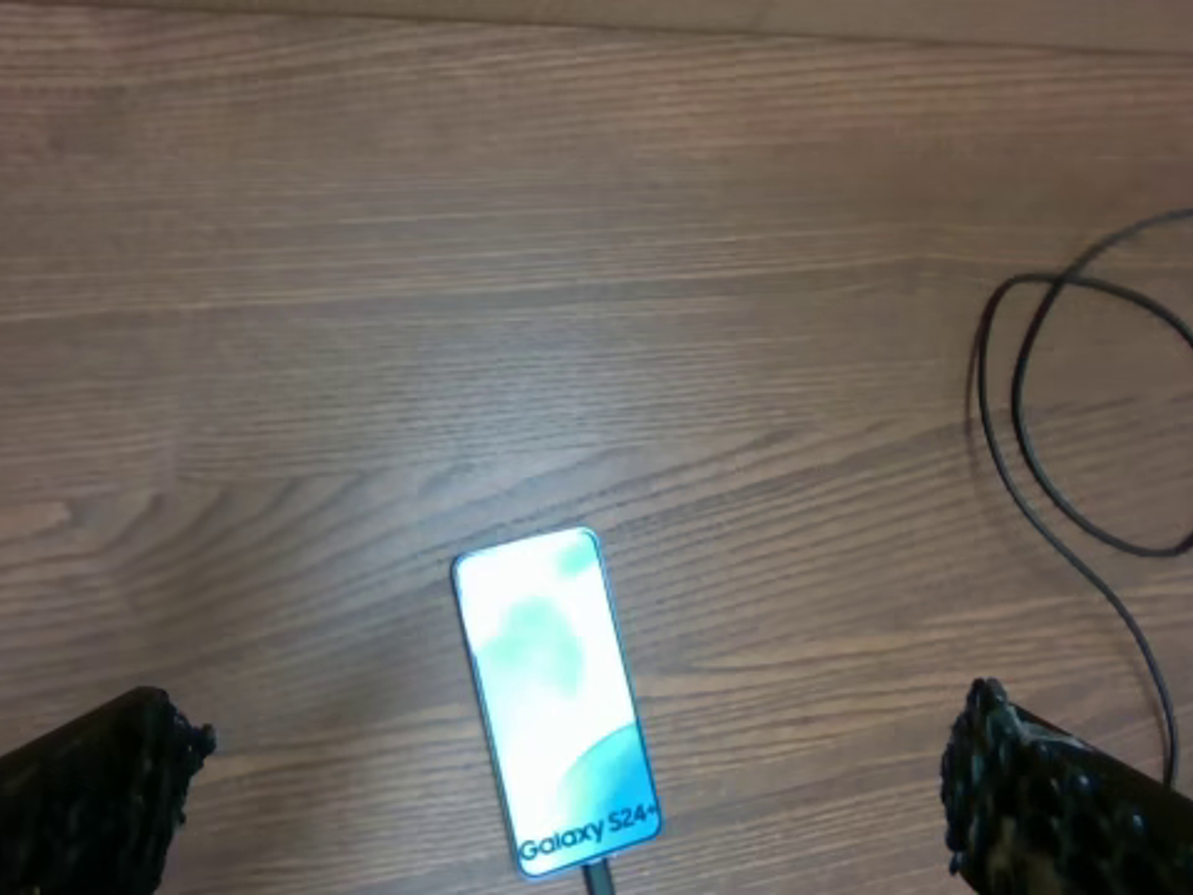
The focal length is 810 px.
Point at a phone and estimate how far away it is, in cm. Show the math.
Position in the image: (572, 771)
Endpoints: (486, 717), (630, 685)
Apparent size = √((630 - 486)² + (717 - 685)²) = 148 px
Actual size ≈ 7.3 cm
Distance from the camera = focal length × actual size / apparent size = 810 × 7.3 / 148 = 40.0 cm
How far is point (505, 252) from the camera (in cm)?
44.3
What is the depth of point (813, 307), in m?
0.486
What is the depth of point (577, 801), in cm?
39.4
